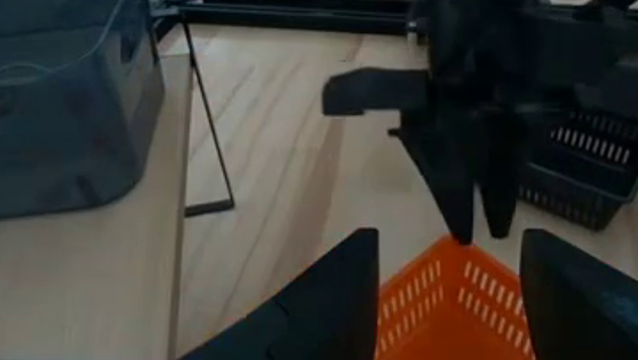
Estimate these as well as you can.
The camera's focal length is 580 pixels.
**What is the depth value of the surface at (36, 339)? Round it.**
26 centimeters

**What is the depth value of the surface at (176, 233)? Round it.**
30 centimeters

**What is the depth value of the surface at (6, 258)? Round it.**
30 centimeters

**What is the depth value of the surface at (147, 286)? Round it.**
28 centimeters

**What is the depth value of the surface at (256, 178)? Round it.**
54 centimeters

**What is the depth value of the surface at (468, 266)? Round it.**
38 centimeters

